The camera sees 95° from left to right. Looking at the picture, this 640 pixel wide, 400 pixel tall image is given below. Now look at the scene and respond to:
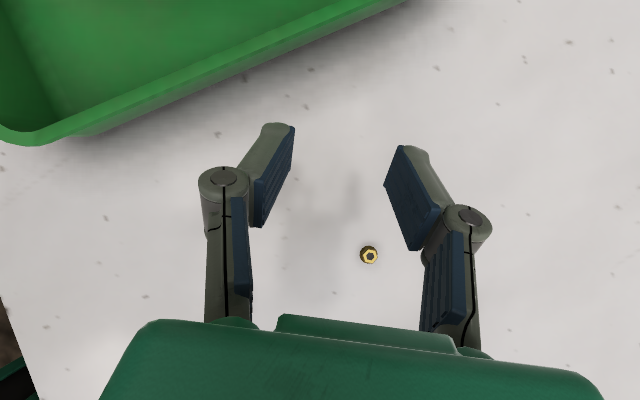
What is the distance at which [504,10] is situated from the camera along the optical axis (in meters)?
0.208

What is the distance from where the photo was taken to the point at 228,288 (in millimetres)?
66

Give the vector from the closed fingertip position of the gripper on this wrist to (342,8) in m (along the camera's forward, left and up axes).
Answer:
(0.032, -0.003, 0.090)

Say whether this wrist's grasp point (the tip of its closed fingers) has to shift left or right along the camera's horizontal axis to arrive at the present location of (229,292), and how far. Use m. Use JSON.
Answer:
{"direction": "left", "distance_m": 0.030}

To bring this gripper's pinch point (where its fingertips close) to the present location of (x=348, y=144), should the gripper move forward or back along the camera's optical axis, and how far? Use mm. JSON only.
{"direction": "forward", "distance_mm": 80}

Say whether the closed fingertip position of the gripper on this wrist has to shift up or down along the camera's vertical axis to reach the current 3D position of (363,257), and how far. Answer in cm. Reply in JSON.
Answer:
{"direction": "down", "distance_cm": 5.3}

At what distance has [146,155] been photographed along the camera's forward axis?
0.199 meters

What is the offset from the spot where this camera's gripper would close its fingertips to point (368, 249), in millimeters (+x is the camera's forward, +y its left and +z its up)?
(76, -24, -47)

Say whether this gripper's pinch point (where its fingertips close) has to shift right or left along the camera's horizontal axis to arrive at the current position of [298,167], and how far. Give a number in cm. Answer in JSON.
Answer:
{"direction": "left", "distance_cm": 2.4}

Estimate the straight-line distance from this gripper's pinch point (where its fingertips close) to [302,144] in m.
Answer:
0.085

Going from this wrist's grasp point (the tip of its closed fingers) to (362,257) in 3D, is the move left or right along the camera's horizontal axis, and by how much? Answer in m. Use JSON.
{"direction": "right", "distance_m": 0.020}

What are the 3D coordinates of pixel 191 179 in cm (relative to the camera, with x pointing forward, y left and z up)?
(20.1, 8.8, 1.4)

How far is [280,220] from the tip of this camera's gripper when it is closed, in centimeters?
9.1

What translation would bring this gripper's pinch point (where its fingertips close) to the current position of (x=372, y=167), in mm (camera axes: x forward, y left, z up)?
(81, -27, 10)

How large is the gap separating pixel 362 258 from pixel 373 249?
10 mm

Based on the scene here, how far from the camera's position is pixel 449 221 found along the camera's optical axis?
0.093 metres

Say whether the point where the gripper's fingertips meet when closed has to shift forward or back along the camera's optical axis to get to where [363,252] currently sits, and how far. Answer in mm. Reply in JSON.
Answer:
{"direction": "forward", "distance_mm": 78}

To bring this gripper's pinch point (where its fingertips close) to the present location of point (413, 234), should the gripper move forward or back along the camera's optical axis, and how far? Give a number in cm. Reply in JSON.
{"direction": "back", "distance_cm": 2.0}
